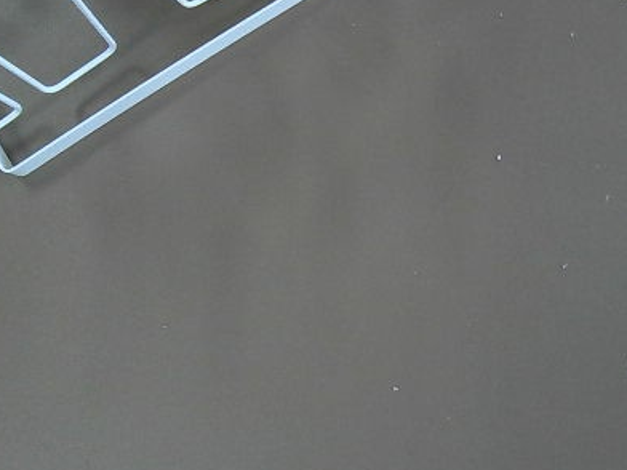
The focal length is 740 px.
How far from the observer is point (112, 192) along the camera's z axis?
0.414 metres

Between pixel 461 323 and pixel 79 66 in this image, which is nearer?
pixel 461 323

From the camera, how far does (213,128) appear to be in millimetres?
409

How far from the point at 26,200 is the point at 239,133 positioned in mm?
121

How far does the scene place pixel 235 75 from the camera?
409 millimetres

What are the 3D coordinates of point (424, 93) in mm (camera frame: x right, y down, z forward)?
(59, -76, 394)

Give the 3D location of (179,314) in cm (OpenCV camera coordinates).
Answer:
(-7.0, 4.2, 40.4)

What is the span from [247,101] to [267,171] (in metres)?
0.040

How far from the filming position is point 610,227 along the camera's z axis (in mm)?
375

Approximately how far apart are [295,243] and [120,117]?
11.8 centimetres

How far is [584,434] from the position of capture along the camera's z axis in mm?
370

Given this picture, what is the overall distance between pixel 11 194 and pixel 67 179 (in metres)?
0.032

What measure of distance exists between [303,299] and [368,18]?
0.512 ft

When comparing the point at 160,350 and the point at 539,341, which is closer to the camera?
the point at 539,341

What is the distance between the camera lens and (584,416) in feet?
1.216

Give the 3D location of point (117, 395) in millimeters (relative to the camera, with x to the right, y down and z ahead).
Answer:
(-102, 84, 406)

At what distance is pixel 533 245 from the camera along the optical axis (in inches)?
14.96

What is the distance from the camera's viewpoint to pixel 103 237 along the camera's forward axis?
413 millimetres

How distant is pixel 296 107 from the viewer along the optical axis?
40.3 cm

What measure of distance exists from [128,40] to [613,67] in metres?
0.263
